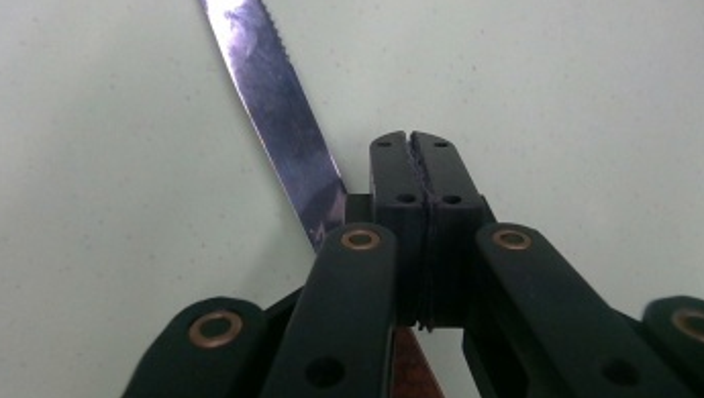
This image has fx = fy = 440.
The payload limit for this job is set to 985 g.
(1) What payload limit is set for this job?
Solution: 985 g
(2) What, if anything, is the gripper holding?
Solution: The gripper does not appear to be holding anything.
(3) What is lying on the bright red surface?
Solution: The surface is pale, not red; a knife lies there.
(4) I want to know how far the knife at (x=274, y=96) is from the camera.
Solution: Approximately 115 millimeters
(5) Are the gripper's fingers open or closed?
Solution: The gripper is closed, with its two fingertips together.
